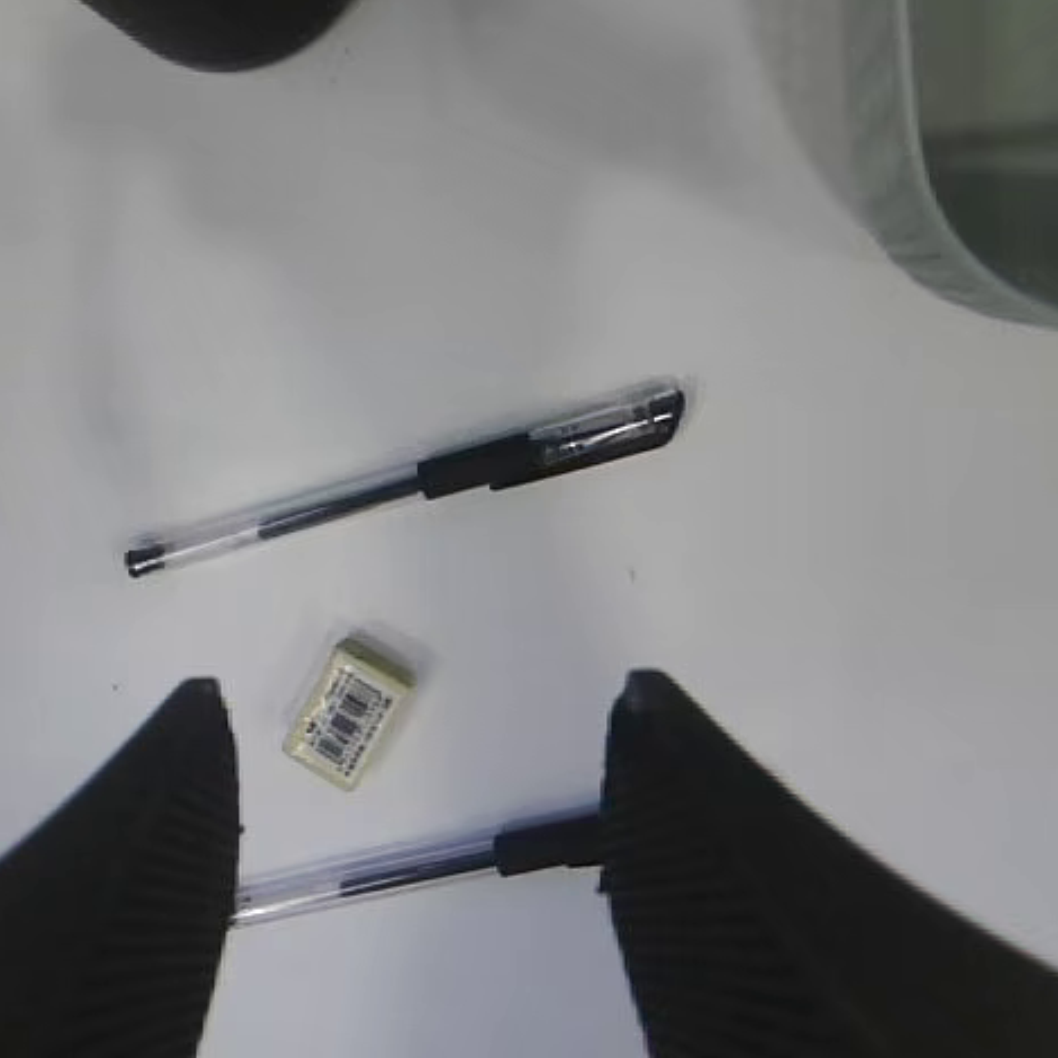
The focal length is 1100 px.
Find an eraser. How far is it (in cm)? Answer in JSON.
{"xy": [353, 709], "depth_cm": 28.3}
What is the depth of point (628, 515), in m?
0.278
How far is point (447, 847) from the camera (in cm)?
29.3
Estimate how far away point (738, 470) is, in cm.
27.2
